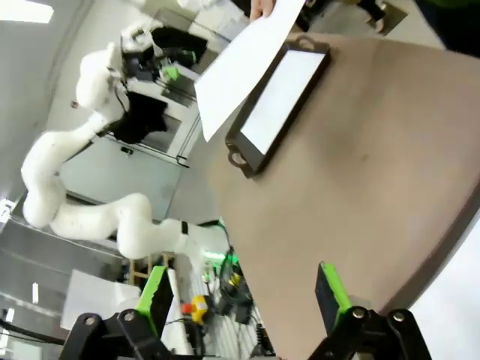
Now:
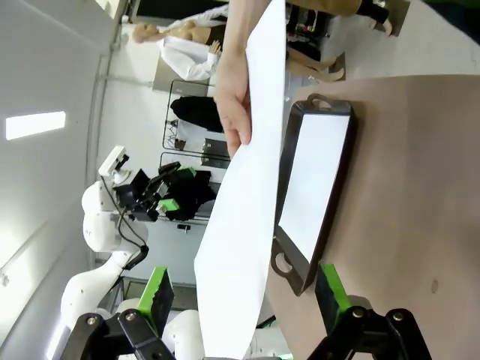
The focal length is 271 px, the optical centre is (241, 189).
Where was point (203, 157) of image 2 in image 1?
[165, 88]
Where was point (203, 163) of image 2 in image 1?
[163, 94]
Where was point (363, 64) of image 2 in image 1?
hidden
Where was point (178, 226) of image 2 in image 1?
[122, 148]
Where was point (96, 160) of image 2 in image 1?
[63, 64]
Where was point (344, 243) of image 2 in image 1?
[297, 138]
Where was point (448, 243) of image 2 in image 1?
[376, 133]
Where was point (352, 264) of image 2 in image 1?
[301, 152]
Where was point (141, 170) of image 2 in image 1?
[151, 47]
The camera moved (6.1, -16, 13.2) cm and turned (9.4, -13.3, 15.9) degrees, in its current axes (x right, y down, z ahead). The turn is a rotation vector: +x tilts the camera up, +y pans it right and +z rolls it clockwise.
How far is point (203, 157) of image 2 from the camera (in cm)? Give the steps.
Match in image 1: (165, 88)
Lens distortion: too large to triangulate
Depth by eye ≈ 435.2 cm
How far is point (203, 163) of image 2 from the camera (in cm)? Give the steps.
Match in image 1: (163, 94)
Lens distortion: too large to triangulate
Depth by eye ≈ 439.2 cm
